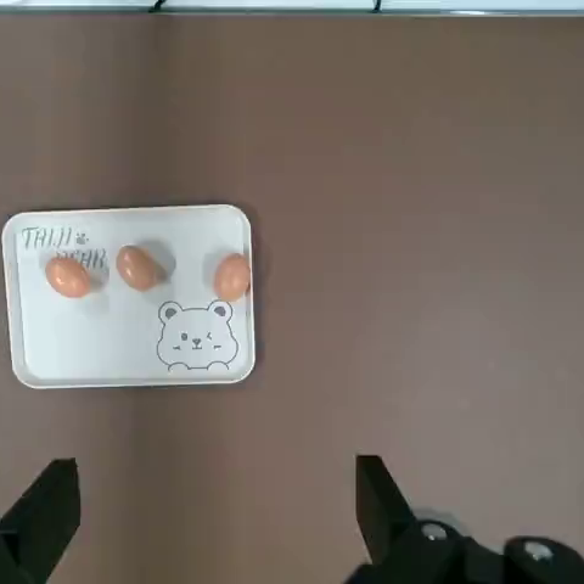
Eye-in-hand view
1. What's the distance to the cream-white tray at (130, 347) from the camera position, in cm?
59.9 cm
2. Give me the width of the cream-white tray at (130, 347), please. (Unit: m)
0.312 m
